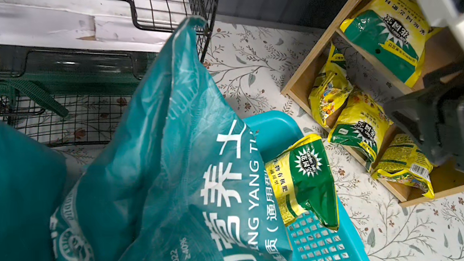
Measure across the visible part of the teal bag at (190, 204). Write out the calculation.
Physical size ≈ 14.1 cm
Endpoints: (51, 229), (272, 190)
Apparent size = √((272 − 51)² + (229 − 190)²) = 224 px
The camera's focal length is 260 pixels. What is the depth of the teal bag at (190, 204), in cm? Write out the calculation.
Depth = focal length × physical size / apparent size = 260 × 14.1 / 224 = 16.4 cm
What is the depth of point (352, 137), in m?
0.46
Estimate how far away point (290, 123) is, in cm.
35.7
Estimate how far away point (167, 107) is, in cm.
12.2
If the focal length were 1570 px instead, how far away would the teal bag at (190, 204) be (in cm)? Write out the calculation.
Depth = focal length × physical size / apparent size = 1570 × 14.1 / 224 = 98.8 cm
